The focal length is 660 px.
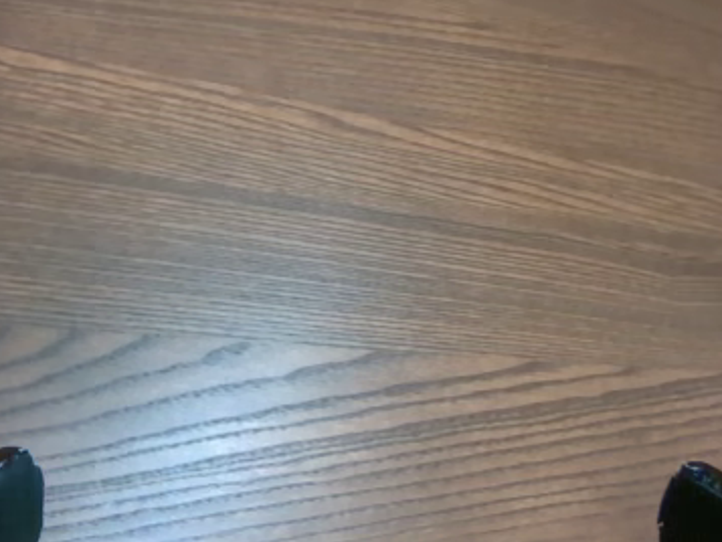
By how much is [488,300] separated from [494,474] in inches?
4.07

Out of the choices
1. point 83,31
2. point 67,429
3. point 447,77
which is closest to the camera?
point 67,429

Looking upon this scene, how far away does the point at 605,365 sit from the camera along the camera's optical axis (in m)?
0.42

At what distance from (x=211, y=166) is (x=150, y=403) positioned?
0.14 m

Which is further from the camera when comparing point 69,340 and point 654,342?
point 654,342

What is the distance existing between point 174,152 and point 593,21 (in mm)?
417

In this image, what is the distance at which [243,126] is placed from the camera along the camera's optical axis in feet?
1.28

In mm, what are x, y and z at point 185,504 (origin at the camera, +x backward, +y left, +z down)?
(-291, 78, 103)

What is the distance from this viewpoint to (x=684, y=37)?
0.64 m

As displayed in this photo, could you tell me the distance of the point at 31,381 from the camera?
0.947ft

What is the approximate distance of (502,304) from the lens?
40.7 centimetres

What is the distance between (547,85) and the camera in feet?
1.71

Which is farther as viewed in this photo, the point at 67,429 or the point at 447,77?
the point at 447,77

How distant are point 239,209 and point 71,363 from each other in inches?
4.73

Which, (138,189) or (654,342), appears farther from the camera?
(654,342)

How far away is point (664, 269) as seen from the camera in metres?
0.48

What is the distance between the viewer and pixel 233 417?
12.42 inches

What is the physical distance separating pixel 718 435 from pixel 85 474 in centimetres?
38.0

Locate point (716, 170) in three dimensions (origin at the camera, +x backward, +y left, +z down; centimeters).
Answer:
(-55.8, -30.4, -8.6)

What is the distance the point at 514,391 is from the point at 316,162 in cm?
17.9

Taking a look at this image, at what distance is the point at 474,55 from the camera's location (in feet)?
1.65

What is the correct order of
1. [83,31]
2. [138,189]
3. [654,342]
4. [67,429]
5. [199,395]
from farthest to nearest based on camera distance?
[654,342] → [83,31] → [138,189] → [199,395] → [67,429]

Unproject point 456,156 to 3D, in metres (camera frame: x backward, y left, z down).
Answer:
(-0.447, -0.065, -0.078)
